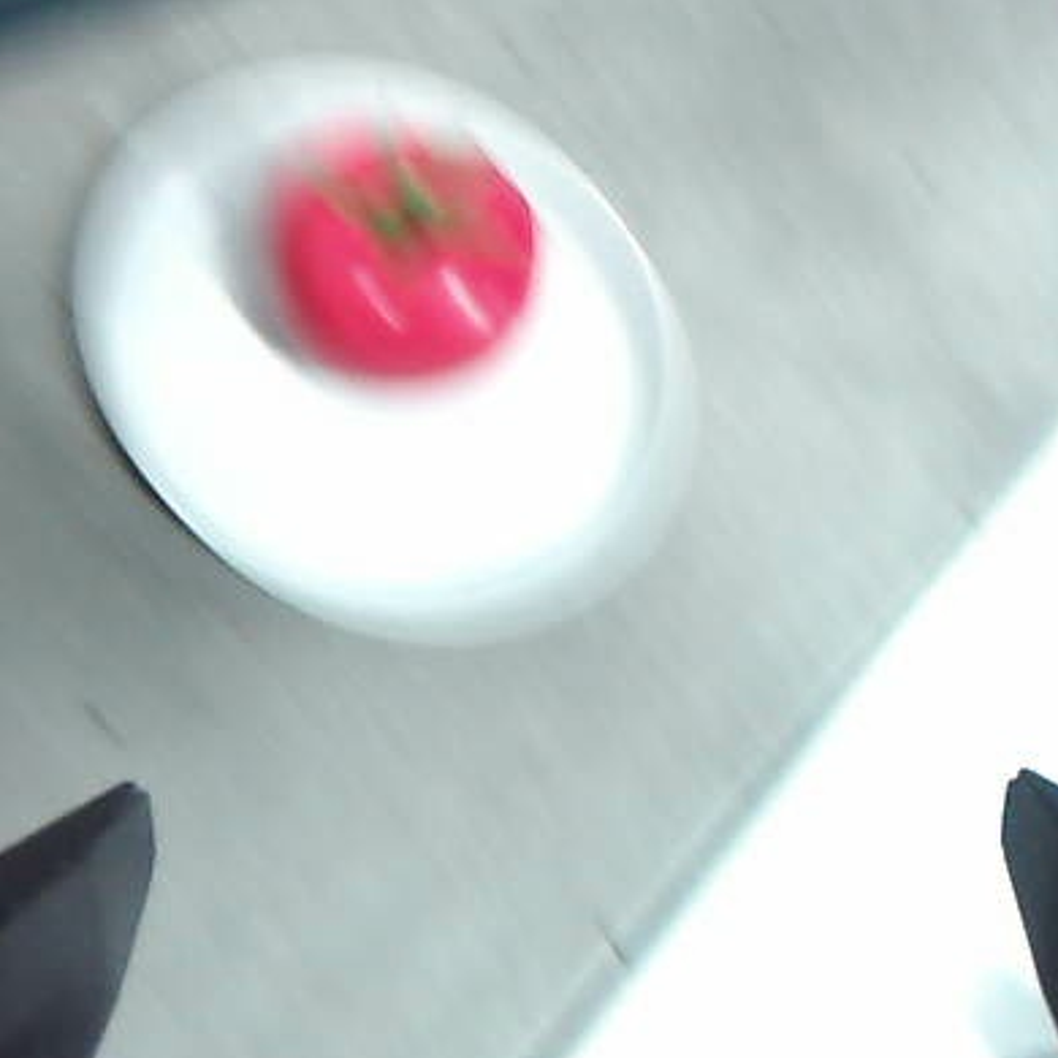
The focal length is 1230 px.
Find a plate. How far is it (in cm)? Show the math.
Location: (467, 505)
Opposite edges: (174, 98), (593, 600)
Size in the image = sqrt((593 - 174)^2 + (600 - 98)^2) = 654 px
True size: about 20.9 cm
Distance = focal length * true size / size in the image = 1230 * 20.9 / 654 = 39.3 cm
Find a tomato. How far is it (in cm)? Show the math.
Location: (402, 240)
Opposite edges: (272, 255), (535, 255)
Size in the image = 535 - 272 = 263 px
True size: about 7.6 cm
Distance = focal length * true size / size in the image = 1230 * 7.6 / 263 = 35.5 cm
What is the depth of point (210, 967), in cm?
32.2
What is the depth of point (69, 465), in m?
0.34
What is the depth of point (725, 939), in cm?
38.4
